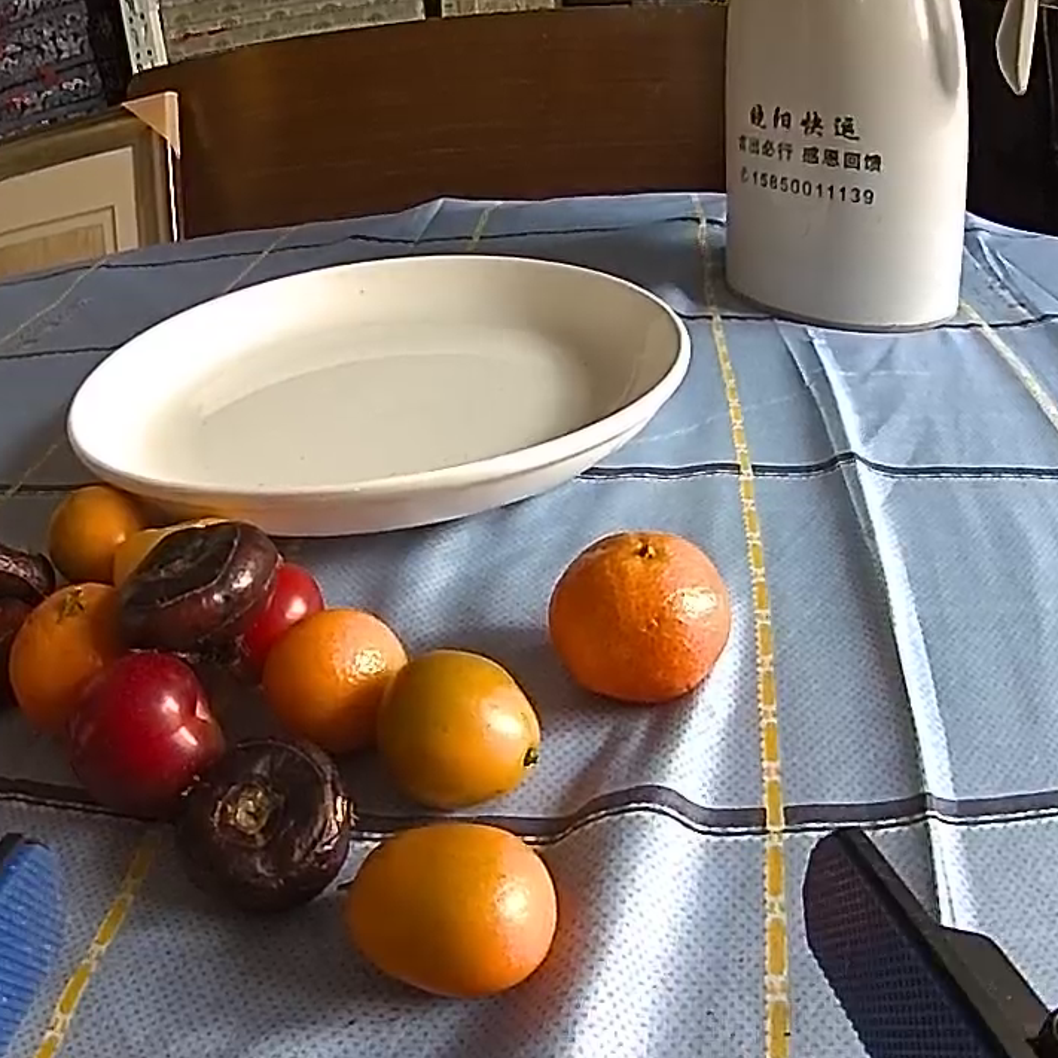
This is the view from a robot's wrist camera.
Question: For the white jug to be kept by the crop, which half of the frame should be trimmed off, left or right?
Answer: Left

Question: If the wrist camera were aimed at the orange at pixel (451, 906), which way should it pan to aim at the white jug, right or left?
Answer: Right

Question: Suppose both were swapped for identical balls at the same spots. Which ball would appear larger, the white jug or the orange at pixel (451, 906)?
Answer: The orange

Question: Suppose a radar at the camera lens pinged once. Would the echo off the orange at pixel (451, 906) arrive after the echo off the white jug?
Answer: No

